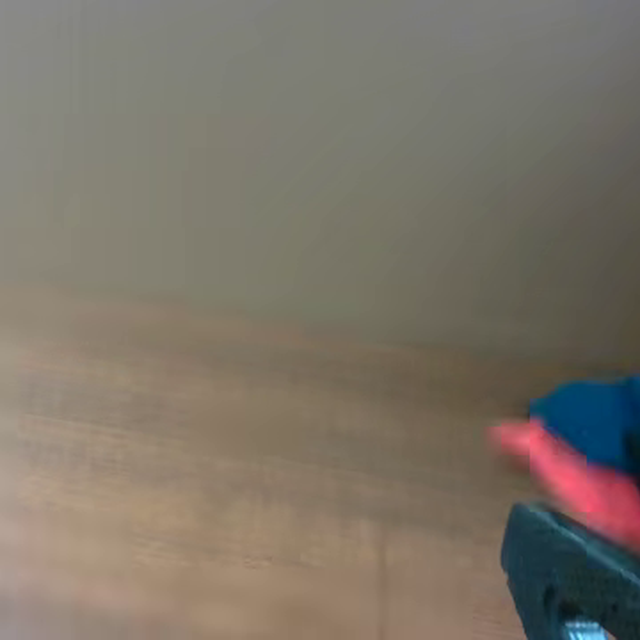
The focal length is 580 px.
- What's the approach-axis offset to the red garment at (594, 491) from the fingertips? Answer in a sentence.
- Looking down the gripper's axis, the fingertips are behind the red garment at (594, 491) by 10.1 inches.
- I need to line up with the red garment at (594, 491). How far sideways? Answer in a sentence.
- For the fingers to line up with the red garment at (594, 491), the hand should shift 10.1 inches to the right.
